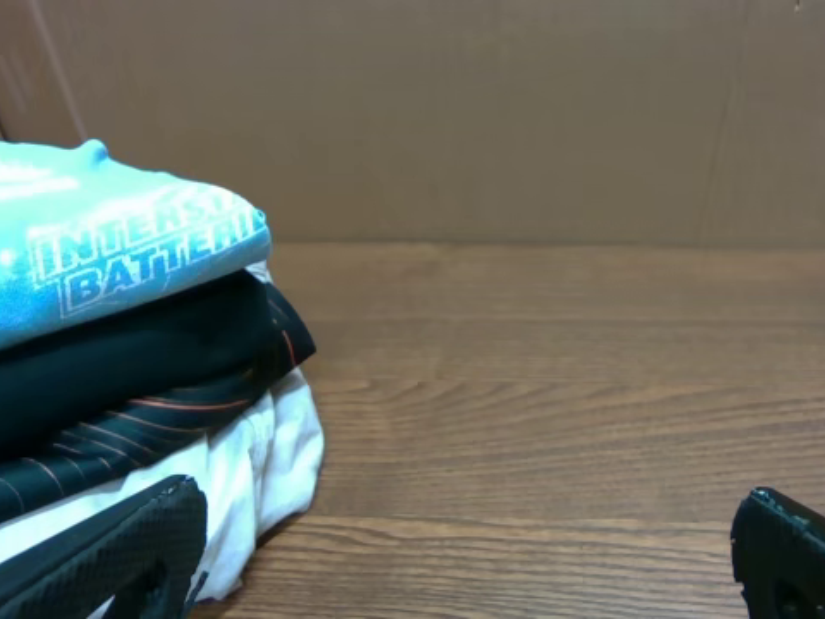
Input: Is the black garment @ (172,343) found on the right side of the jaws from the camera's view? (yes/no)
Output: no
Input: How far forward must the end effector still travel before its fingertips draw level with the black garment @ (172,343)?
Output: Estimated 0.154 m.
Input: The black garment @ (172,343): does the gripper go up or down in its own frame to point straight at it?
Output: It's down in the gripper's frame.
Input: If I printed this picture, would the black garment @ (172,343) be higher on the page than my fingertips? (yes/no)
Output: Yes.
